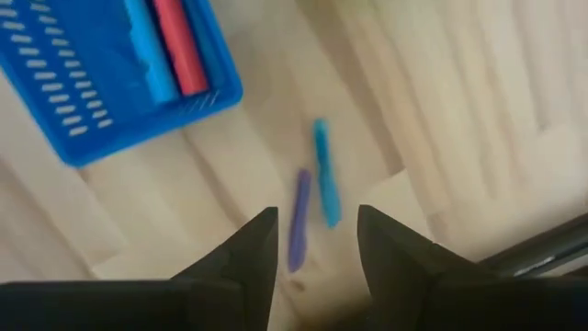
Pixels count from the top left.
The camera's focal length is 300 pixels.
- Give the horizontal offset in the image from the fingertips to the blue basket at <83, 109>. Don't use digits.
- left: fifteen centimetres
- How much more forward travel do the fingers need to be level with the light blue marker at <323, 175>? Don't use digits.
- thirteen centimetres
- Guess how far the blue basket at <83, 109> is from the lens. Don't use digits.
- nineteen centimetres
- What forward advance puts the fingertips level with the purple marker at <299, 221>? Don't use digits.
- twelve centimetres
